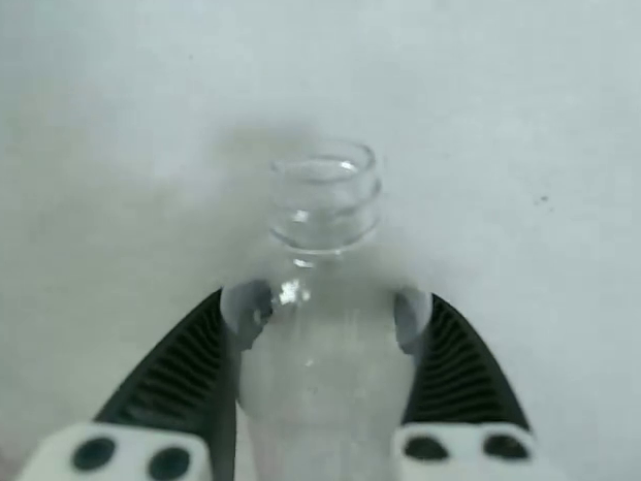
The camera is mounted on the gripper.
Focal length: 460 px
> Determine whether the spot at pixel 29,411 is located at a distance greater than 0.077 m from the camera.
Yep.
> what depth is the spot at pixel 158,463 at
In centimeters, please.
~7.3 cm.
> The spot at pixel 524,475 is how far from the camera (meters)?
~0.071 m.
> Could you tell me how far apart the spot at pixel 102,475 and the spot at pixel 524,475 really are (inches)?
~2.5 in.
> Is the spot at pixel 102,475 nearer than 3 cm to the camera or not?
Nope.
